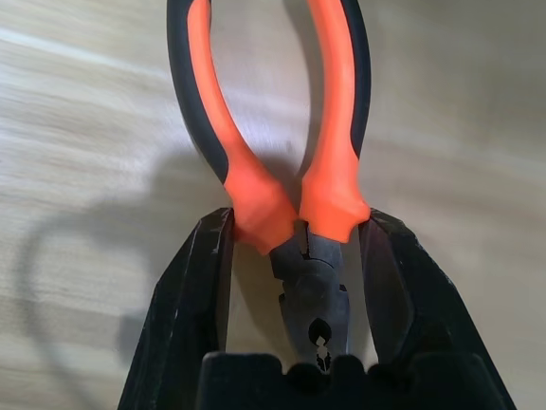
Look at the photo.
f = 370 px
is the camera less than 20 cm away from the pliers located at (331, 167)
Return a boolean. True
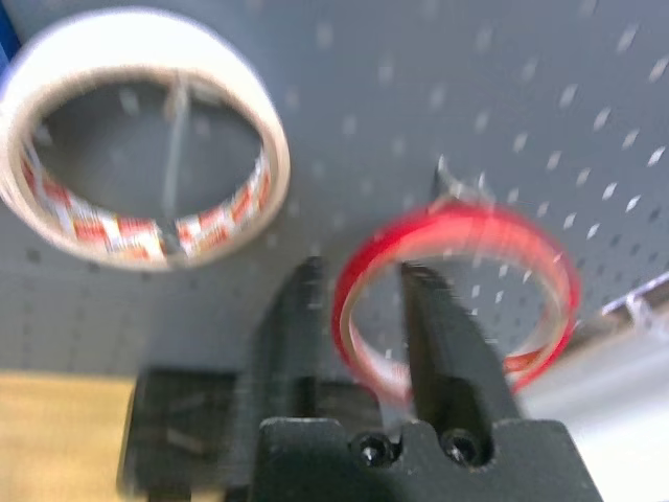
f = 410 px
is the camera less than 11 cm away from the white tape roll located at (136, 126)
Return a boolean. False
